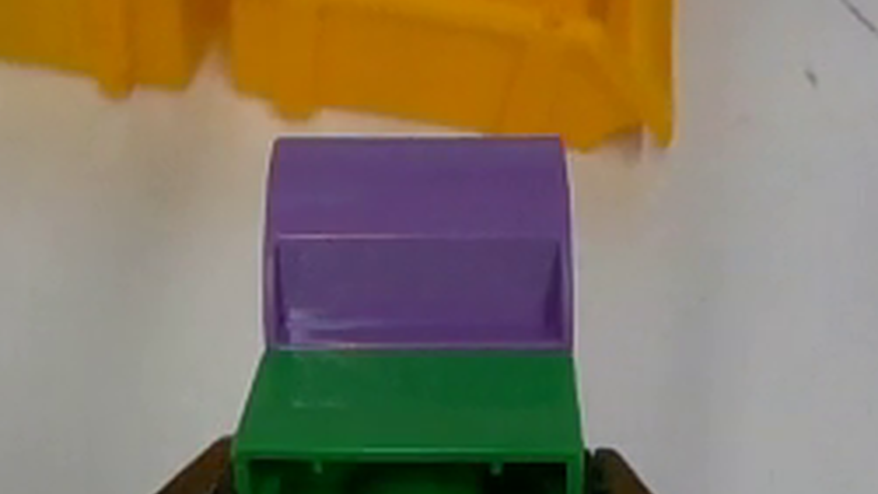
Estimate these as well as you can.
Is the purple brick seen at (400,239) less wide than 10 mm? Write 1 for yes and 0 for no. 0
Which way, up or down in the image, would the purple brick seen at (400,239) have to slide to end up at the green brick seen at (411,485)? down
